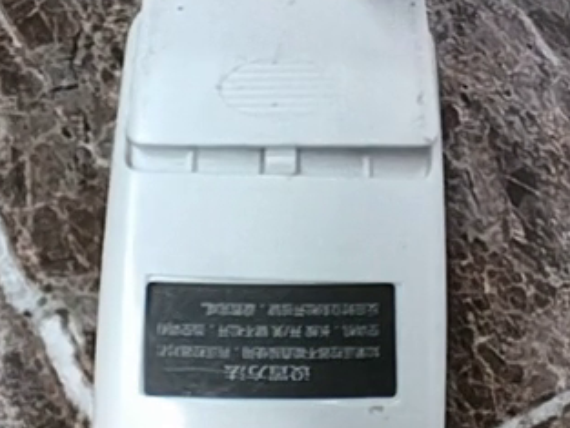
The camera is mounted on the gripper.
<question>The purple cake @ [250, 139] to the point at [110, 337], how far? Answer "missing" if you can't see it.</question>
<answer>missing</answer>
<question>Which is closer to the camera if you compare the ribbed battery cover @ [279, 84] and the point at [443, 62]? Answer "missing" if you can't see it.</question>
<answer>the ribbed battery cover @ [279, 84]</answer>
